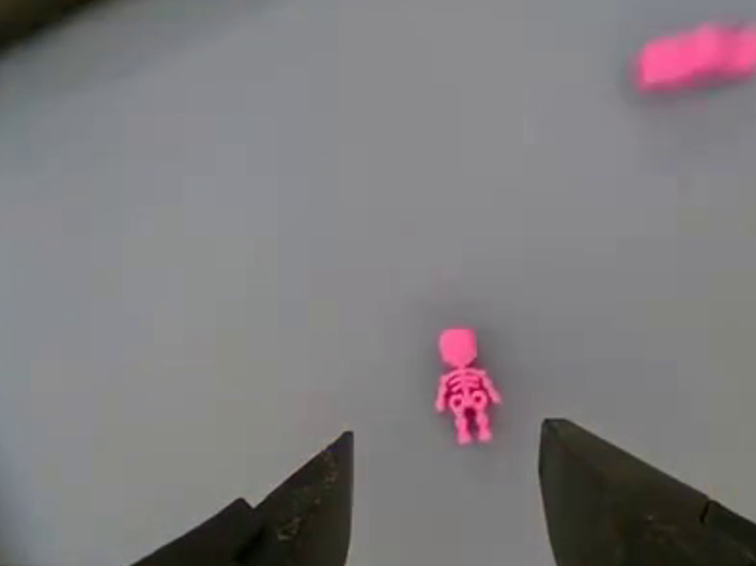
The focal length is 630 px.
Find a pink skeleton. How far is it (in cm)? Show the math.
Pixel: (466, 385)
Opposite edges: (441, 334), (483, 441)
Size in pixels = sqrt((483 - 441)^2 + (441 - 334)^2) = 115 px
True size ≈ 3.5 cm
Depth = focal length * true size / size in pixels = 630 * 3.5 / 115 = 19.2 cm
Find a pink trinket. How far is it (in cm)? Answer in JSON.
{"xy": [712, 54], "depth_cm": 17.9}
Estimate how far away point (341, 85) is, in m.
0.20
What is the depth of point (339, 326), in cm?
20.3
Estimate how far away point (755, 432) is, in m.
0.18
